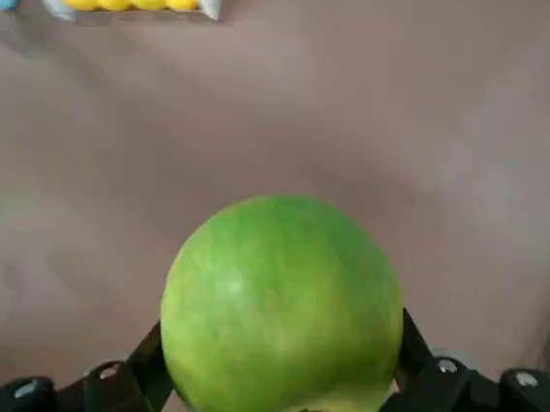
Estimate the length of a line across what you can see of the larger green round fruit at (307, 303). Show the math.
Actual span ≈ 7.3 cm
Edges: (163, 303), (401, 303)
Span in pixels = 401 - 163 = 238 px
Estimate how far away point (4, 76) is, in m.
0.810
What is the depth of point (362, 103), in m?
0.556
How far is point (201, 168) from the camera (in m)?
0.645
